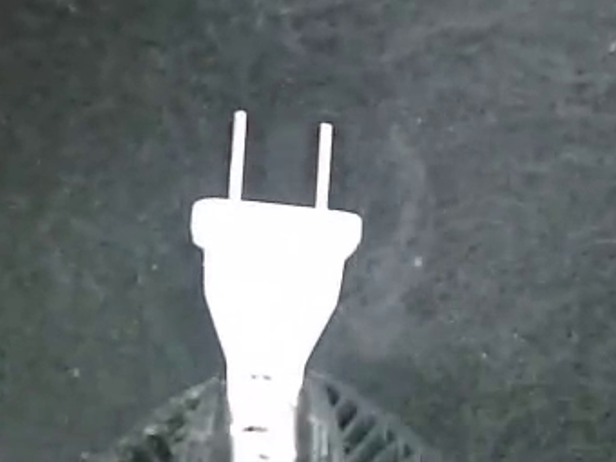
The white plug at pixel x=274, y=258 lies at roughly 0.129 meters from the camera.
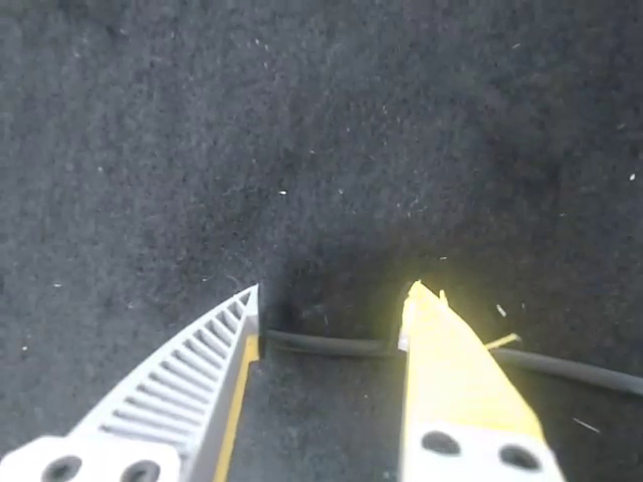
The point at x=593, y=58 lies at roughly 0.120 meters from the camera.
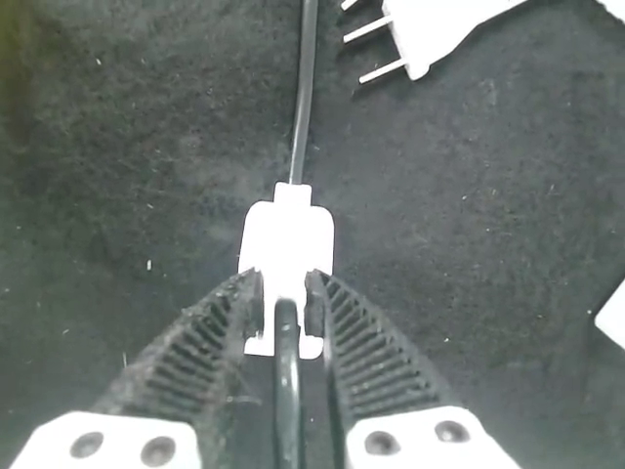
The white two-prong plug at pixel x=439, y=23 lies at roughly 0.110 meters from the camera.
